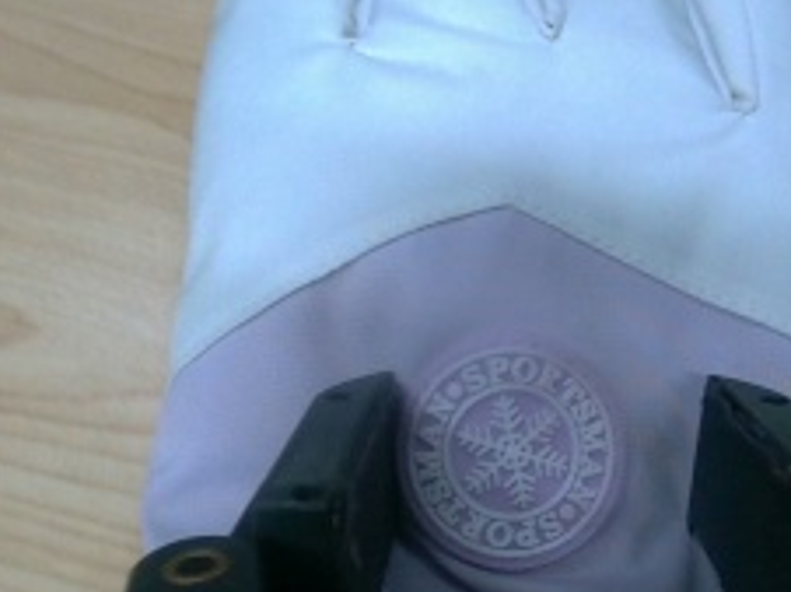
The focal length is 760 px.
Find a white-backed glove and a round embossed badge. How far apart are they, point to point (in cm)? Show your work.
White-backed glove: pixel (526, 204), depth ≈ 10.5 cm
Round embossed badge: pixel (512, 432), depth ≈ 8.9 cm
Gap across the image ≈ 3.1 cm
Depth gap = 10.5 − 8.9 = 1.6 cm
Total distance = √(gap across the image² + depth gap²) = √(3.1² + 1.6²) = 3.5 cm
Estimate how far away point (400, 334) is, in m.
0.09
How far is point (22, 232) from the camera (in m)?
0.15
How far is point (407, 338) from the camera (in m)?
0.09
